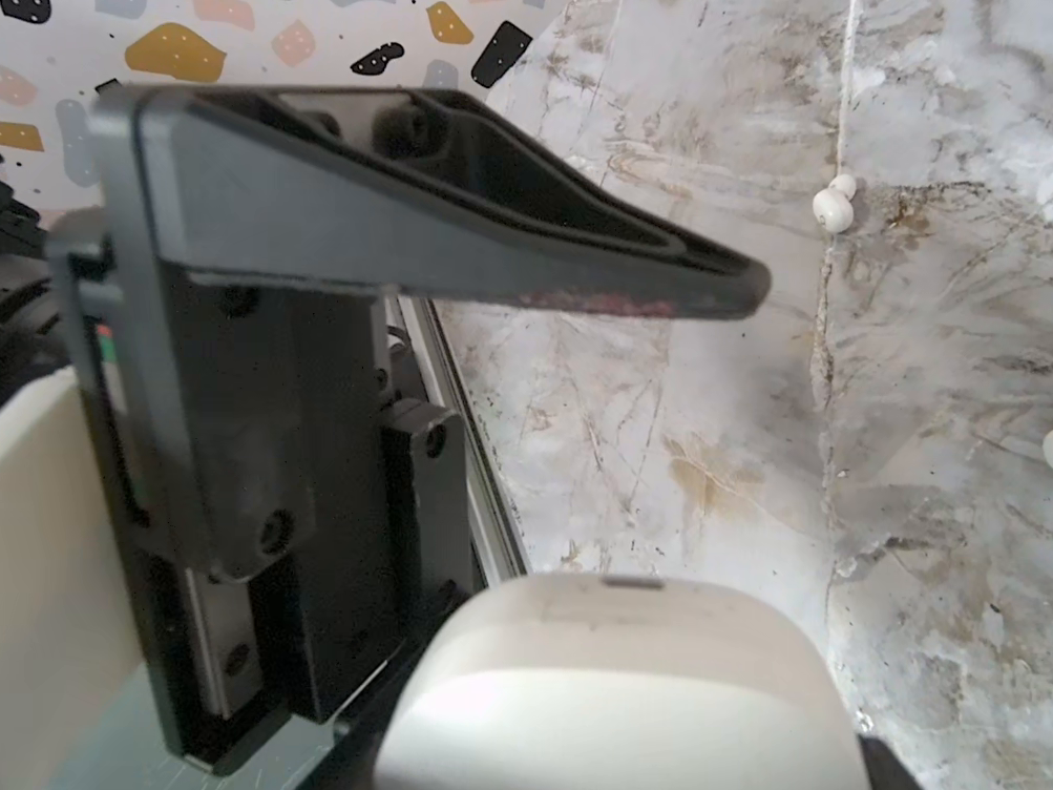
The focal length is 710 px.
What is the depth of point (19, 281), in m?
0.158
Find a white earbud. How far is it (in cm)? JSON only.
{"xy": [835, 202], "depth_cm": 32.7}
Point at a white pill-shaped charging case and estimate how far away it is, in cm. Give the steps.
Location: (612, 735)
Edges: (379, 755), (868, 780)
Apparent span = sqrt((868 - 379)**2 + (780 - 755)**2) = 490 px
Physical span ~ 5.6 cm
Distance = focal length * physical span / apparent span = 710 * 5.6 / 490 = 8.1 cm
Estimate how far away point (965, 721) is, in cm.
24.3
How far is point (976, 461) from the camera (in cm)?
26.8
